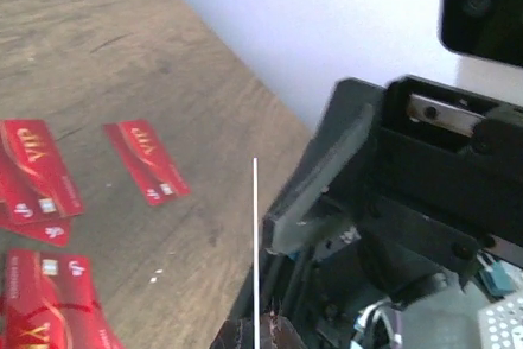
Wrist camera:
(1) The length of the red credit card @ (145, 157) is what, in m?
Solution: 0.086 m
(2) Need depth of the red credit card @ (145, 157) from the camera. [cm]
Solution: 42.0 cm
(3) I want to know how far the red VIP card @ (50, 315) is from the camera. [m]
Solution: 0.284 m
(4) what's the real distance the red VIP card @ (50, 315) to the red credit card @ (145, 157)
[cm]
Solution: 17.2 cm
